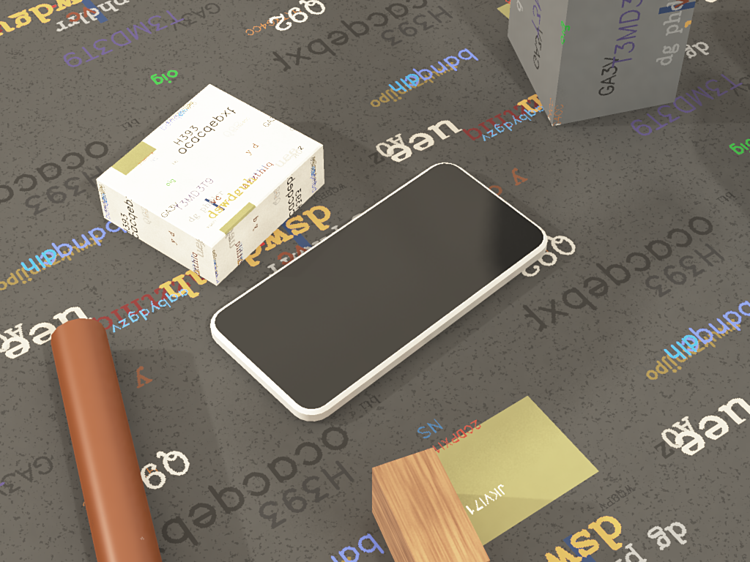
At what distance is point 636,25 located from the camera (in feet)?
2.445

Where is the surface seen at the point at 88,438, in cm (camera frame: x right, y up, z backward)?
(-12.0, -6.6, -63.2)

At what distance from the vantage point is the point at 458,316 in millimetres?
700

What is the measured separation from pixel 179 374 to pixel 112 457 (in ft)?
0.228

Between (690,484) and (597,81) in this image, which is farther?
(597,81)

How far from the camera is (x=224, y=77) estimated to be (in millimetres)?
809

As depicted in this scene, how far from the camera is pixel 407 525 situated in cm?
59.3

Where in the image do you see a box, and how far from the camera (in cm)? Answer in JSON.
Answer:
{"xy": [212, 183], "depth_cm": 71.9}

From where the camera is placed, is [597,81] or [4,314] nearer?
[4,314]

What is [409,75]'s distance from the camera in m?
0.811

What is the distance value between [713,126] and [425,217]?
0.554ft

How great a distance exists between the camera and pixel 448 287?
2.313 feet

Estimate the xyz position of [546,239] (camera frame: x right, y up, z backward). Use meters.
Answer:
(0.083, 0.020, -0.726)

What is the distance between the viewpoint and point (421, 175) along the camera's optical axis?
75.1 cm

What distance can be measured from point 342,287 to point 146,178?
10.9 cm

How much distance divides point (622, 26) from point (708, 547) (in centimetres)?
26.5

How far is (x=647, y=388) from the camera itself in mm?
678

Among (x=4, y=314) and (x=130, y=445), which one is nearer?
(x=130, y=445)
